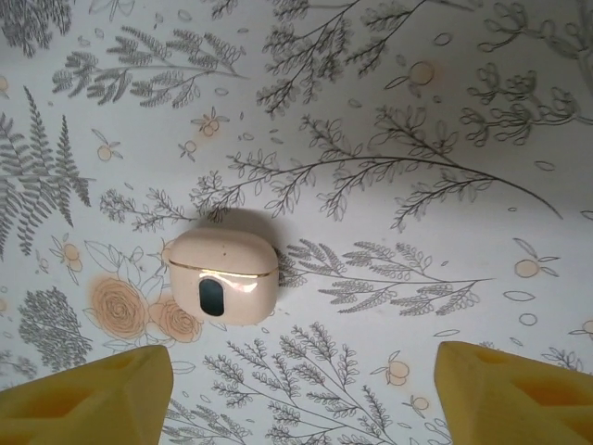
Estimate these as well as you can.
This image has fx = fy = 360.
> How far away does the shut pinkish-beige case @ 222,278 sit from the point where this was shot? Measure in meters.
0.161
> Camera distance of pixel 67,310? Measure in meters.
0.225
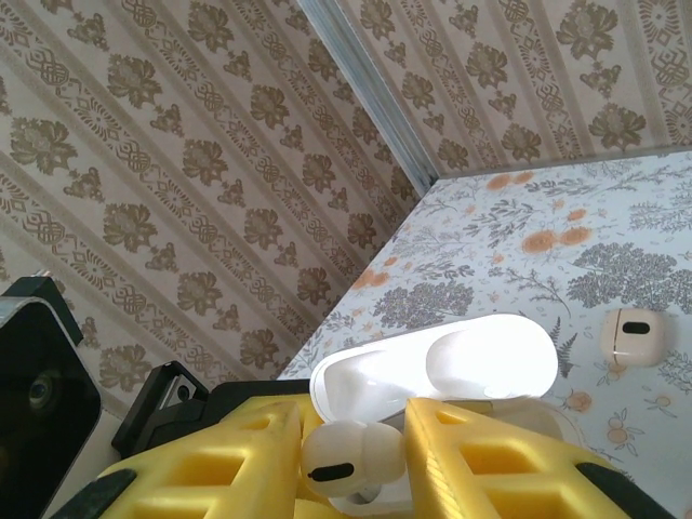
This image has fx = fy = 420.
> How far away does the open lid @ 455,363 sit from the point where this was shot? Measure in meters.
0.100
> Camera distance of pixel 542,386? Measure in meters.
0.092
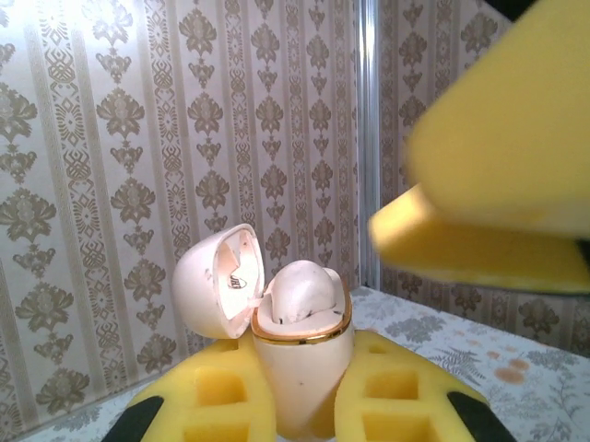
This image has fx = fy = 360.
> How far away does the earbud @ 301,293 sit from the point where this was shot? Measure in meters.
0.075
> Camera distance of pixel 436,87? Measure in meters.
0.765
